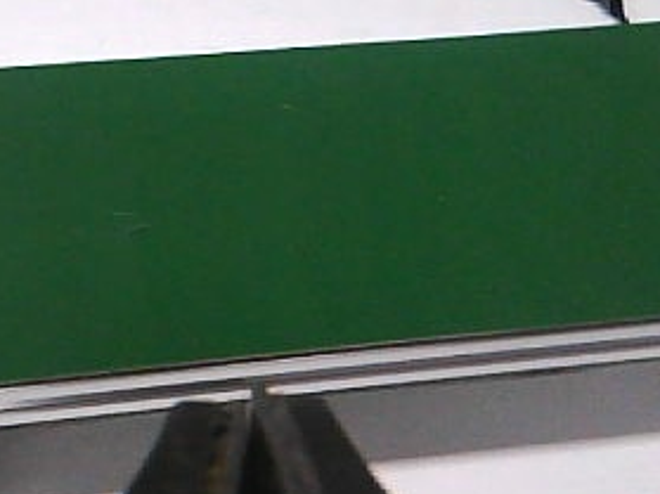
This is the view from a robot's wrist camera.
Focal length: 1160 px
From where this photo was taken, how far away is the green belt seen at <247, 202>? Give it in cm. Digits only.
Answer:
40.9
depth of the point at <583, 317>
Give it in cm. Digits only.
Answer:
38.8
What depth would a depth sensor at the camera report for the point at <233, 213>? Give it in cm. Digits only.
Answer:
40.5
